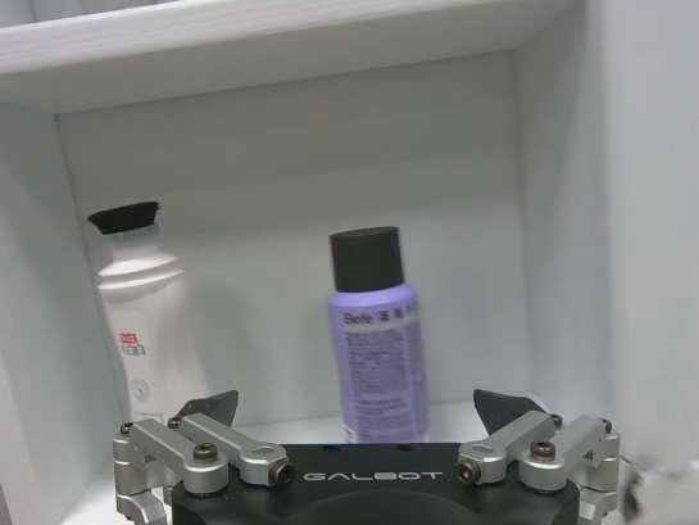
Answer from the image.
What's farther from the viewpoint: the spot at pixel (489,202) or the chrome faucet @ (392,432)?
can't see any chrome faucet
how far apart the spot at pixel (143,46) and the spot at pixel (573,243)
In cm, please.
20.8 cm
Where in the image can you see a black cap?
(366,261)
